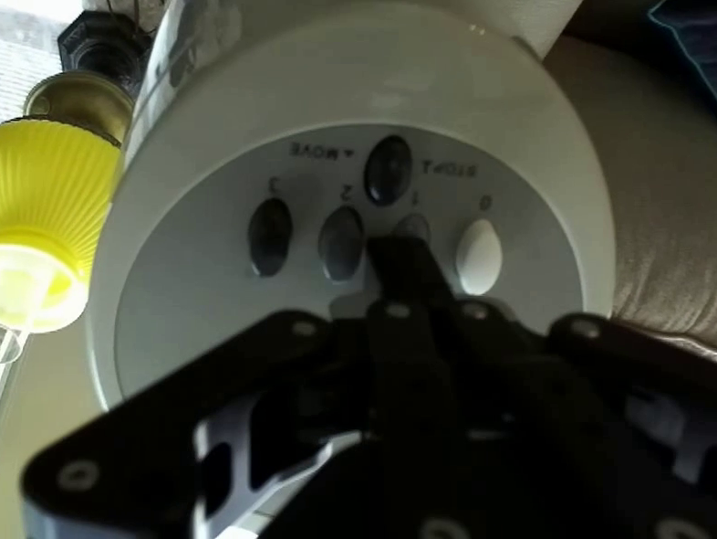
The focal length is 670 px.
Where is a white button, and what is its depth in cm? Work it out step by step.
Location: (479, 258)
Edge pixels: (455, 257), (502, 257)
Apparent size = 502 - 455 = 47 px
Physical size: about 1.1 cm
Distance from the camera = focal length * physical size / apparent size = 670 * 1.1 / 47 = 15.7 cm
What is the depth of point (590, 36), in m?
1.013
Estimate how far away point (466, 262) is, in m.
0.165
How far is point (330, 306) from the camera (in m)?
0.166
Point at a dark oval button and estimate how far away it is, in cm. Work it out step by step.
Location: (388, 171)
Edge pixels: (388, 136), (388, 205)
Apparent size = 205 - 136 = 69 px
Physical size: about 1.7 cm
Distance from the camera = focal length * physical size / apparent size = 670 * 1.7 / 69 = 16.5 cm
